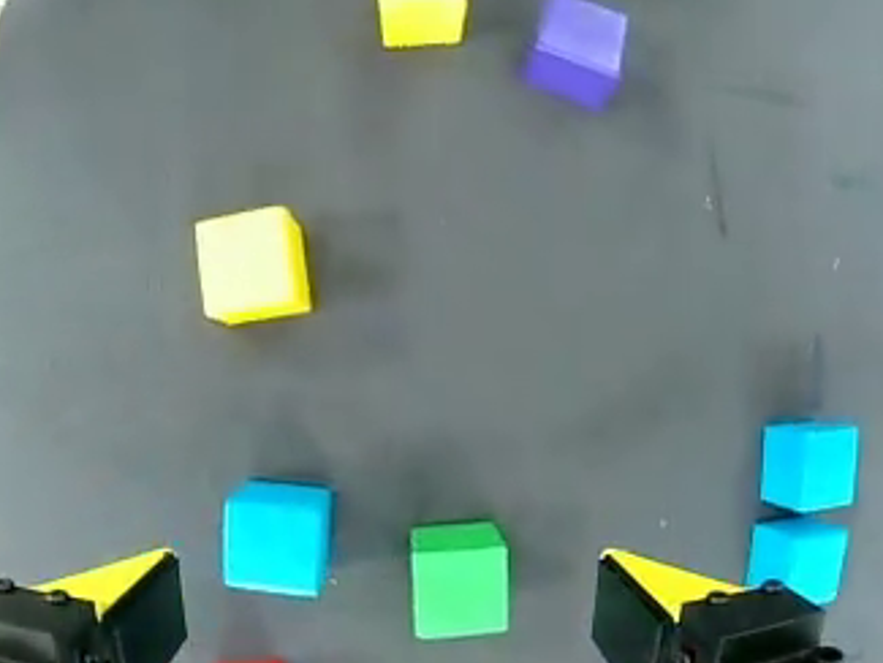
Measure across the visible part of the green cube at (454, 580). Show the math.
Physical size ~ 2.8 cm
Edges: (414, 582), (507, 578)
Size in pixels = sqrt((507 - 414)**2 + (582 - 578)**2) = 93 px
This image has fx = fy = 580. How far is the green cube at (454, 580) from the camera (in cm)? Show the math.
Depth = focal length * physical size / size in pixels = 580 * 2.8 / 93 = 17.5 cm
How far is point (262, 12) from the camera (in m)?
0.200
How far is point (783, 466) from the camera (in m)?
0.182
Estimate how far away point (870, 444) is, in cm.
19.6
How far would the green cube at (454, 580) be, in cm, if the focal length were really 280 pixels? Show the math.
Depth = focal length * physical size / size in pixels = 280 * 2.8 / 93 = 8.4 cm
